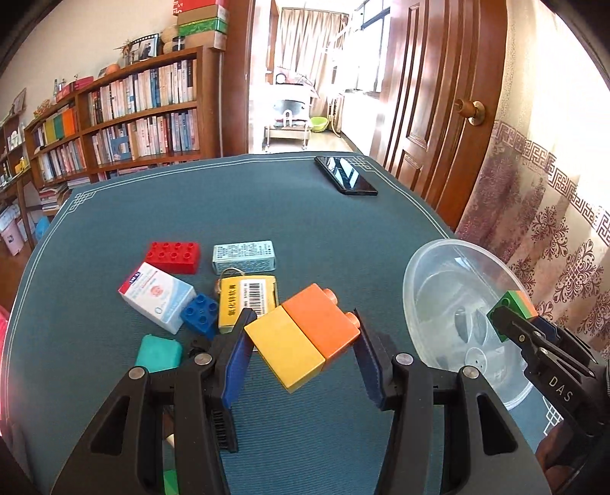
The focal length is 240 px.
For this image, determine the depth of the dark teal tablecloth at (229, 213).
[A] 53.7 cm [B] 32.4 cm
B
what is distance between point (268, 415) and the dark teal tablecloth at (229, 213)
[A] 41.5 cm [B] 26.5 cm
B
Along the viewing direction, how far away is point (338, 118)?
[A] 382.2 cm [B] 119.3 cm [C] 213.6 cm
A
Measure point (112, 238) to point (149, 210), straight line.
[A] 5.5 cm [B] 8.0 cm [C] 3.8 cm
B
If you measured from the camera, would point (149, 210) or point (268, 415) be closer?
[A] point (149, 210) [B] point (268, 415)
B
Distance from camera: which is greater, point (136, 248) or point (345, 394)?
[A] point (345, 394) [B] point (136, 248)
B
Give me the direct distance from point (258, 237) to point (345, 394).
[A] 20.8 cm [B] 5.1 cm [C] 2.5 cm [D] 10.3 cm
A
